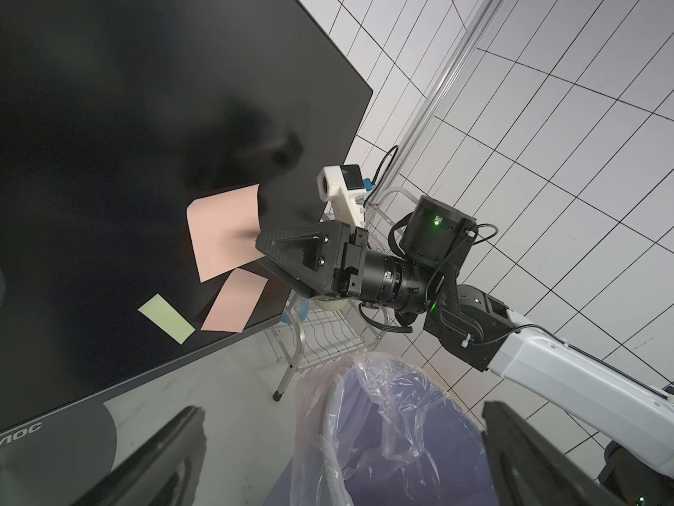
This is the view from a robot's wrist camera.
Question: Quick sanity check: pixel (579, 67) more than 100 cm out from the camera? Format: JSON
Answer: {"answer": false}

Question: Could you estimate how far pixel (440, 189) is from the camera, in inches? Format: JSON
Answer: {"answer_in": 31}

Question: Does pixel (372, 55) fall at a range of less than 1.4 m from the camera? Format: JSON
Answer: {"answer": true}

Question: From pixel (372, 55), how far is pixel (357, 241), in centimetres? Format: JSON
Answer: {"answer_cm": 50}

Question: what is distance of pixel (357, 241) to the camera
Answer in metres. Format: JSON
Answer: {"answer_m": 0.25}

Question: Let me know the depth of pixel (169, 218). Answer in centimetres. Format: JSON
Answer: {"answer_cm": 22}

